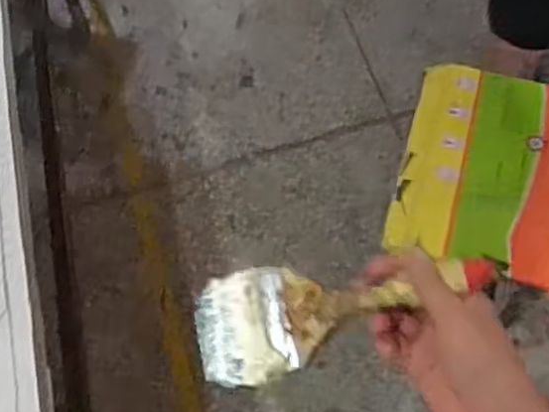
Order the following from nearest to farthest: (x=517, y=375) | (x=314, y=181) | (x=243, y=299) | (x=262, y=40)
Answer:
(x=517, y=375)
(x=243, y=299)
(x=314, y=181)
(x=262, y=40)

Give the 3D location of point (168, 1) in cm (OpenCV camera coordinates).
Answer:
(-29.5, -56.9, 188.4)

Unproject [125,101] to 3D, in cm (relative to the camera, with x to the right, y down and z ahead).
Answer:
(-37.8, -26.5, 172.7)

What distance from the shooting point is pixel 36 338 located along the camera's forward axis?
2.257ft

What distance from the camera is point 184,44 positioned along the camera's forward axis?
5.920 ft

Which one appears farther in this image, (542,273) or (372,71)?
(372,71)

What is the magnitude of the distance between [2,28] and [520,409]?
2.477ft

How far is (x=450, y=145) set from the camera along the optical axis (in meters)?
0.945

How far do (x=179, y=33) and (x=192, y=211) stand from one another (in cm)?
55.2

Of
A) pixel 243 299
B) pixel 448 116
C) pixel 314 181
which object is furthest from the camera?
pixel 314 181

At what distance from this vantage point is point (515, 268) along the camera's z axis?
87.3 centimetres

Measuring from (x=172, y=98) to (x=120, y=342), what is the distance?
0.625 m

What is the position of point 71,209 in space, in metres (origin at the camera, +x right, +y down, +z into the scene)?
(-0.461, 0.009, 1.554)

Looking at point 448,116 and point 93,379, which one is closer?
point 448,116

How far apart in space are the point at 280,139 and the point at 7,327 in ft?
3.434

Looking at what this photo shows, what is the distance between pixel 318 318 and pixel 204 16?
1526mm

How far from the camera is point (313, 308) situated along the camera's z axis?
1.493 ft

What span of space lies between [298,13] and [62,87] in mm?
657

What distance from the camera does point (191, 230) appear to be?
1543 millimetres

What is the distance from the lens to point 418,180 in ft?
3.045

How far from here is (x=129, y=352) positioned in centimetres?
145.0

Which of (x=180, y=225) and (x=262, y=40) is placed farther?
(x=262, y=40)

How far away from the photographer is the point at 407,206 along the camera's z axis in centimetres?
91.8
